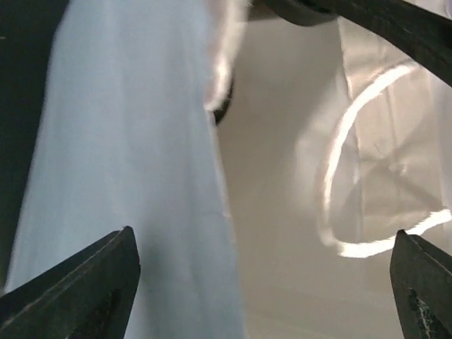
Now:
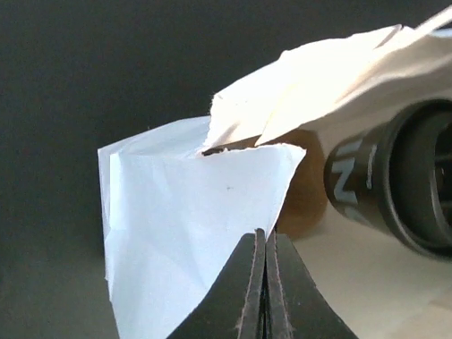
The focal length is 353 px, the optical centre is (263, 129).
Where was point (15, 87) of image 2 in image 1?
out of view
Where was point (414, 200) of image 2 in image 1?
moved
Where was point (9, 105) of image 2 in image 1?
out of view
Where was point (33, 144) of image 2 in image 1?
out of view
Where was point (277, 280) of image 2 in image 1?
on the gripper
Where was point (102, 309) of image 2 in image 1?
out of view
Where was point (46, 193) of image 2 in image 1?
out of view
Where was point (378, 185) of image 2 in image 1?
moved
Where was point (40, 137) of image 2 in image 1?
out of view
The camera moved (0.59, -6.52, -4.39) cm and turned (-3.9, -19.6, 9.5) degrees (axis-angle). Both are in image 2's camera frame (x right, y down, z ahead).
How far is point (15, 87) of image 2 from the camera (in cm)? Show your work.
Same point in image 1: out of view, so can't triangulate
Depth by eye ≈ 33.3 cm
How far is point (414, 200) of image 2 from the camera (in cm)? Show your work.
Same point in image 1: it moved, so can't triangulate
Depth by eye ≈ 17.4 cm
